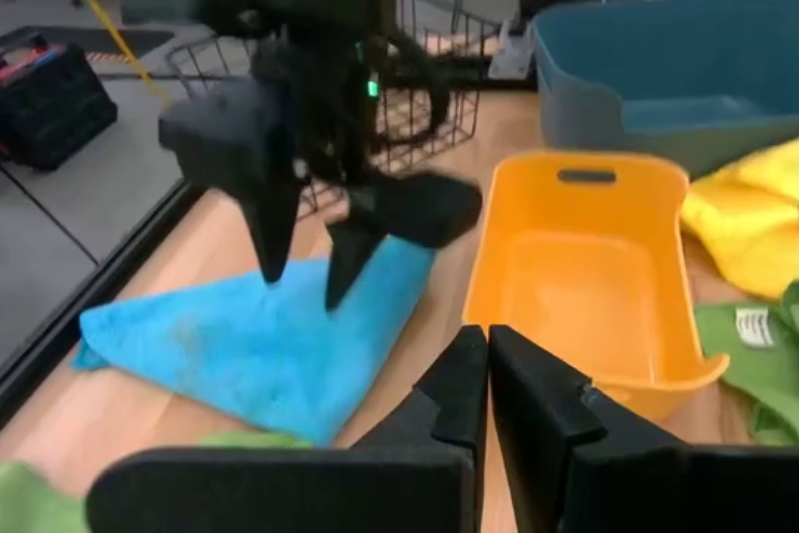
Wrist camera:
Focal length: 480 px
Input: How far is the yellow towel at x=787, y=216 displaced sideways from the gripper fingers?
Output: Probably 27.5 cm to the right.
Input: Tell me the sideways offset of the blue towel at x=236, y=341 relative to the end effector.
Output: 16.6 cm to the left, roughly.
Input: Does the orange bin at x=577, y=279 lie left or right of the jaws?
Output: Right, judging by the image.
